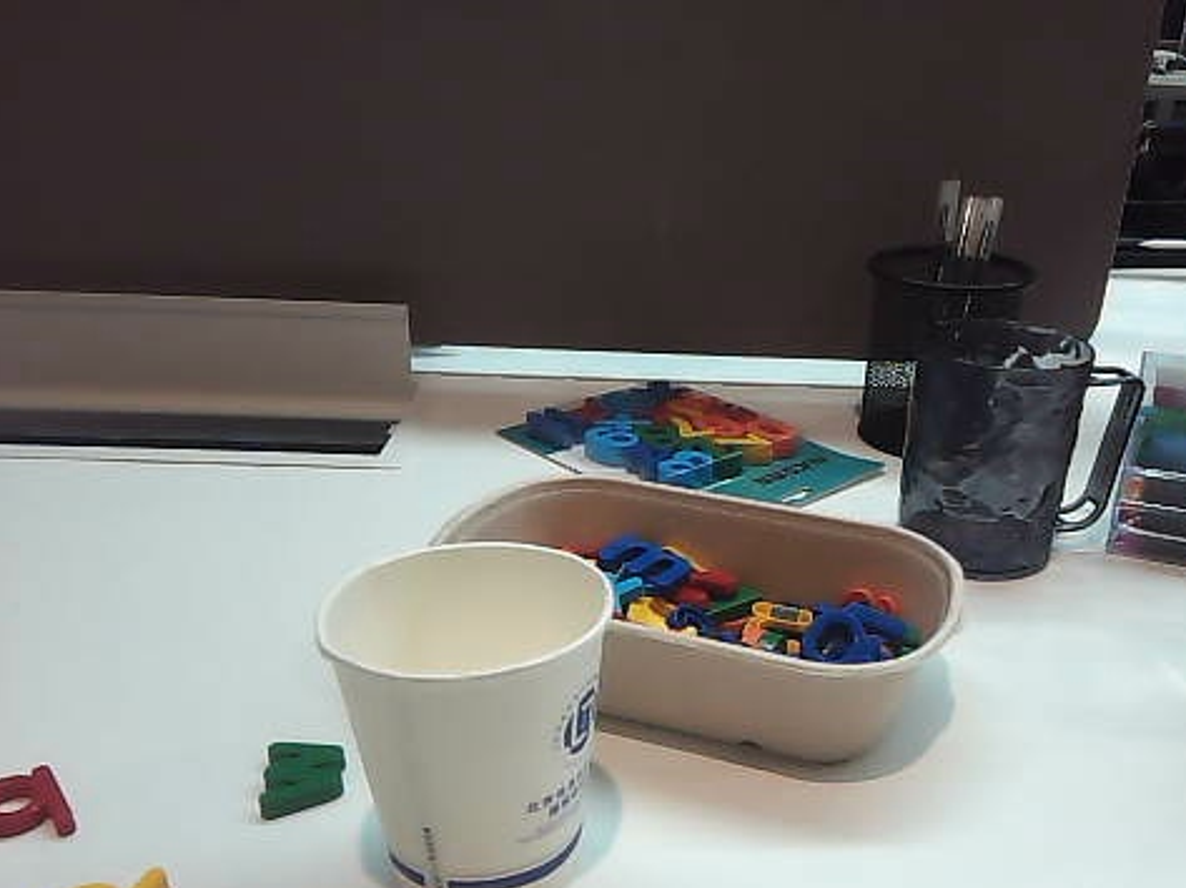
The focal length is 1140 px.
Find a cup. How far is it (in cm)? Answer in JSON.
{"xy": [460, 645], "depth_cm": 33.2}
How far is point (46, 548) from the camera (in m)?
0.490
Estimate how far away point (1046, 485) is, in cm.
49.7
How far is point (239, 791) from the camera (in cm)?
35.6
